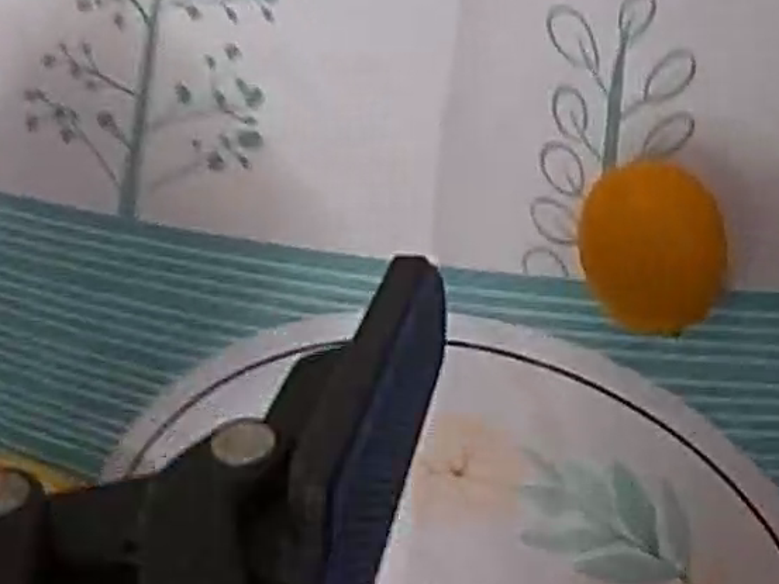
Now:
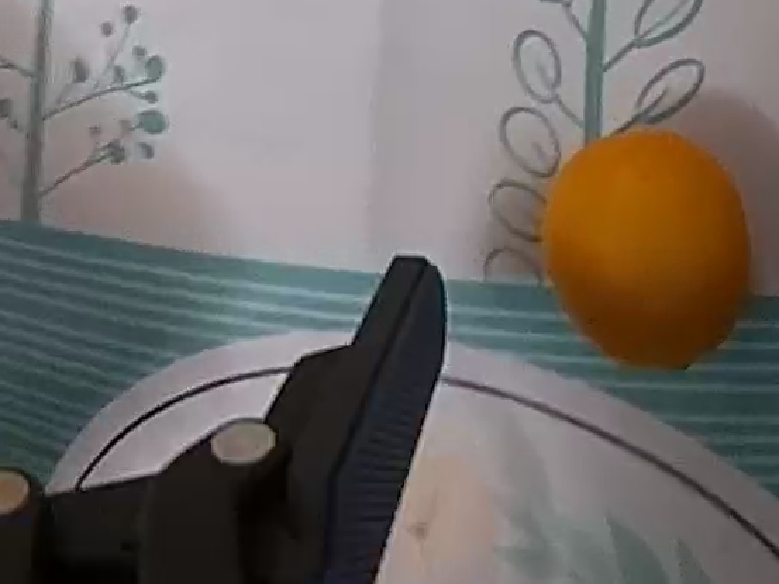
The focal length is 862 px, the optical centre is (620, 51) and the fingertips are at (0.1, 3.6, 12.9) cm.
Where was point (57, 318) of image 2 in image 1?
[149, 299]
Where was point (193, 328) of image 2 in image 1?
[281, 308]
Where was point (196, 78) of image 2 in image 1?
[291, 106]
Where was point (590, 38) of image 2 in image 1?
[611, 95]
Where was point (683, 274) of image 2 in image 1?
[674, 271]
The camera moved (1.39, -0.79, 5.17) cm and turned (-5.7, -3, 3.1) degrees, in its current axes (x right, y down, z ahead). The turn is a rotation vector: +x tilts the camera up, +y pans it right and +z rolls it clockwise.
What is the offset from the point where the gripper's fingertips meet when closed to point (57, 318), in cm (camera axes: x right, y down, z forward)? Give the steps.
Same point in image 1: (149, 299)
Lens distortion: too large to triangulate
Depth ~ 15.2 cm
Right of the camera ~ -12.3 cm
Down from the camera ~ 5.8 cm
Offset = (right, down, depth) - fingertips = (-12.3, 5.8, 15.2) - (0.1, 3.6, 12.9) = (-12.4, 2.2, 2.3) cm
Between the fingers? no
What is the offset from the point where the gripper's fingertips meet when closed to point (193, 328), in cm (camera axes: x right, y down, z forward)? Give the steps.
Same point in image 1: (281, 308)
Lens distortion: too large to triangulate
Depth ~ 14.9 cm
Right of the camera ~ -8.4 cm
Down from the camera ~ 5.5 cm
Offset = (right, down, depth) - fingertips = (-8.4, 5.5, 14.9) - (0.1, 3.6, 12.9) = (-8.5, 1.9, 2.0) cm
Between the fingers? no
